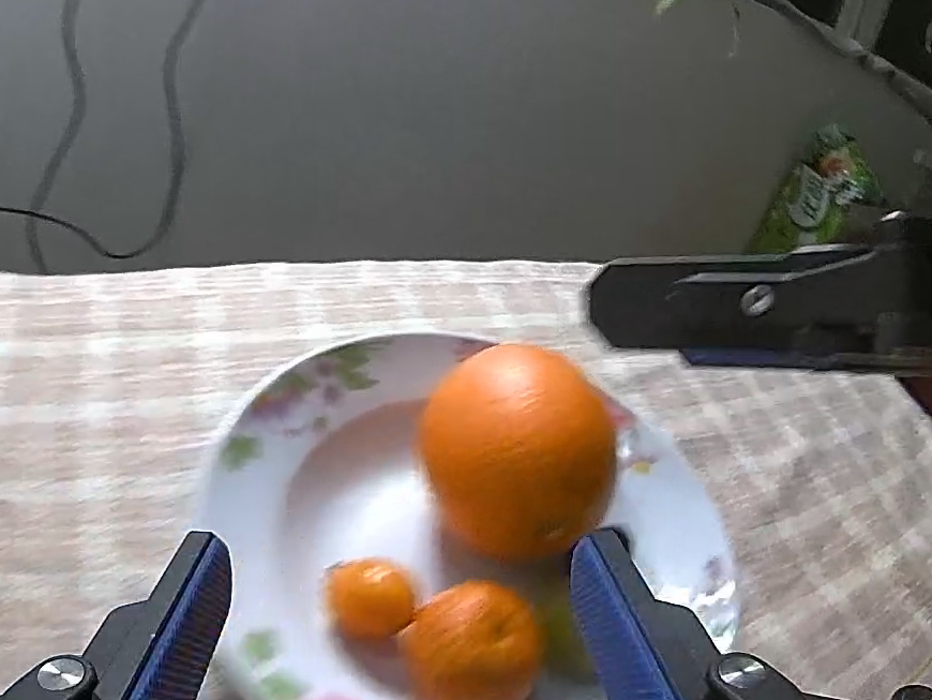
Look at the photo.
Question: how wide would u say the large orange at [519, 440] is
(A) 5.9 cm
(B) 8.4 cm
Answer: A

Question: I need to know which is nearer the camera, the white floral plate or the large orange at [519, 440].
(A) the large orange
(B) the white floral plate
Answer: A

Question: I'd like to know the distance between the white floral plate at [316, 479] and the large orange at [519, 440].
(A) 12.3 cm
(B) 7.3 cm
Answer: B

